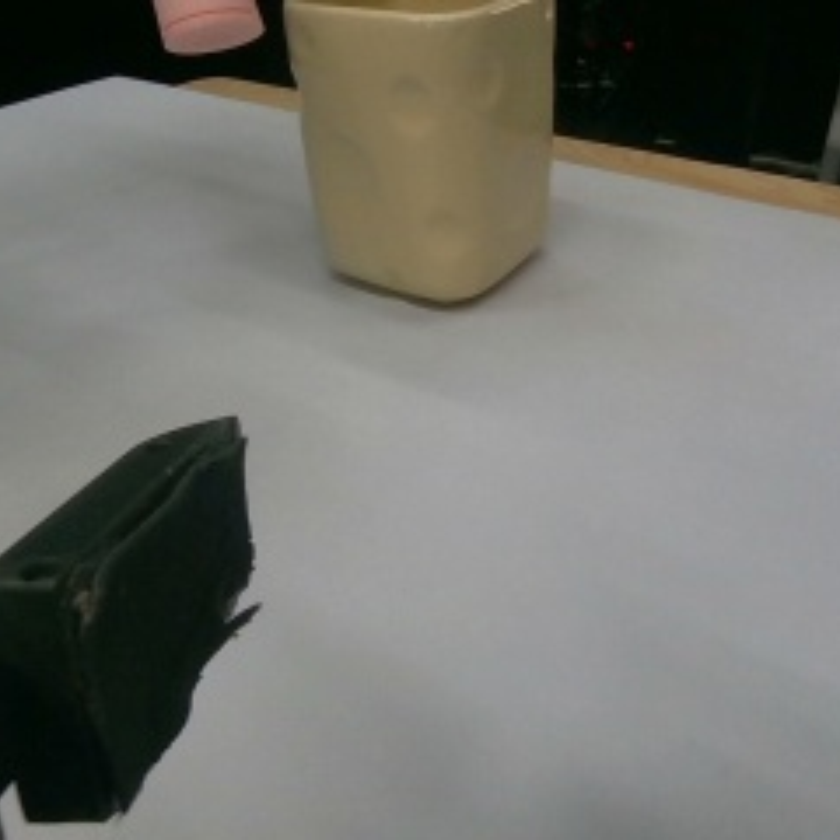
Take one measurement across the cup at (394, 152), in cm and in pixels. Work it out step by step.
True size ≈ 9.9 cm
Edge pixels: (306, 152), (551, 152)
Size in pixels = 551 - 306 = 245 px
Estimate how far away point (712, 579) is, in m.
0.200
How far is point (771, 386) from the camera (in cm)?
26.8
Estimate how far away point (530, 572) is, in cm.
20.4
